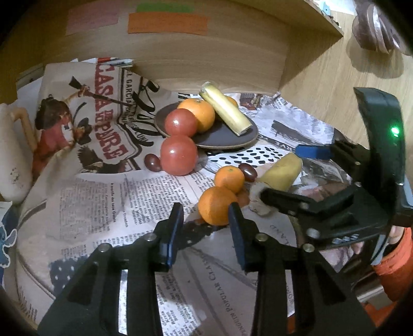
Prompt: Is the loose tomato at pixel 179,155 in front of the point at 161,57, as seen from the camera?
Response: Yes.

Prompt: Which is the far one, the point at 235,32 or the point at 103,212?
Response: The point at 235,32.

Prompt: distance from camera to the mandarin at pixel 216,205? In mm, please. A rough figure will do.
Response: 132 millimetres.

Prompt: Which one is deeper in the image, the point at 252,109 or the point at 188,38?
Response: The point at 252,109.

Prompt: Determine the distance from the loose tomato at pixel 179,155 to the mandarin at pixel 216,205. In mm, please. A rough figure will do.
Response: 73 millimetres.

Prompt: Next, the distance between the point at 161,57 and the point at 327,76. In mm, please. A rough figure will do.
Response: 475 millimetres.

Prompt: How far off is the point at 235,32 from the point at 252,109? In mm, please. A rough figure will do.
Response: 254 millimetres.

